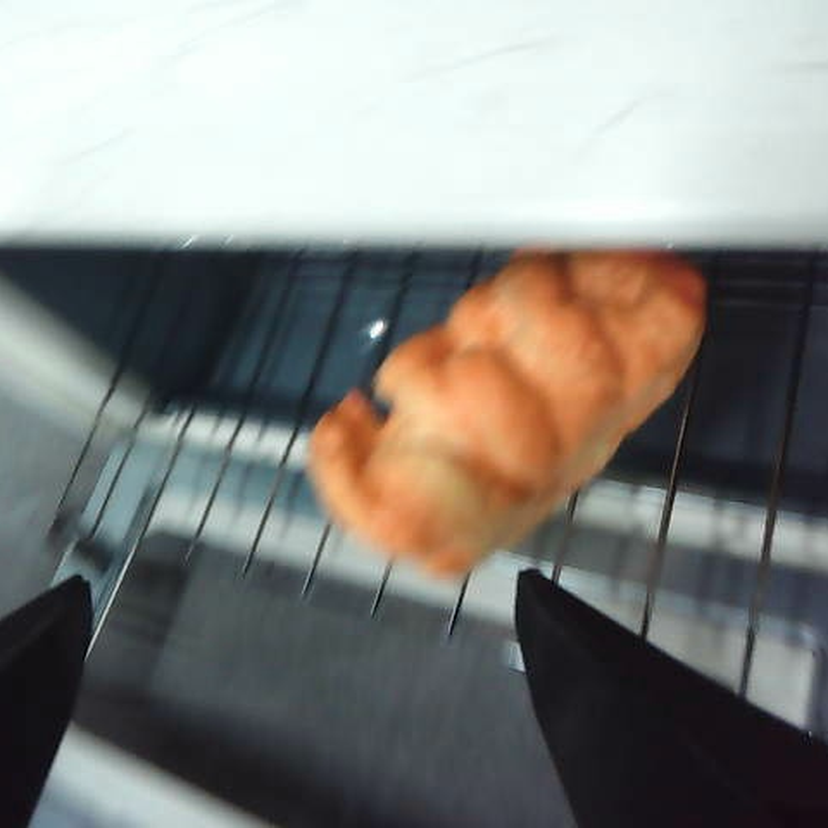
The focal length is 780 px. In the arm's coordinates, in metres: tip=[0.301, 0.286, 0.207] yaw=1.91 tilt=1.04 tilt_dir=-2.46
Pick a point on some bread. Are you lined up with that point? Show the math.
Bread: at (513, 406)
Going straight down, the gripper lands at: (570, 763)
Offset right in the picture ≈ 0.026 m, after correcting for the viewing angle (in raw pixels, the point is left of the landing spot)
Offset up in the picture ≈ 0.056 m
Picture right, in the arm's axes = (cos(yaw), sin(yaw)) = (cos(1.91), sin(1.91)) = (-0.333, 0.943)
Picture up, in the arm's axes = (-sin(yaw), cos(yaw)) = (-0.943, -0.333)
Move = offset right * picture right + offset up * picture up = 0.026 * (-0.333, 0.943) + 0.056 * (-0.943, -0.333) = (-0.061, 0.006) m
Goal = tip + move = (0.301, 0.286) + (-0.061, 0.006) = (0.240, 0.292) m
Length of the move = sqrt((-0.061)^2 + 0.006^2) = 0.061 m
Lined up (within 0.02 m)? 0.061 >= 0.02, so no
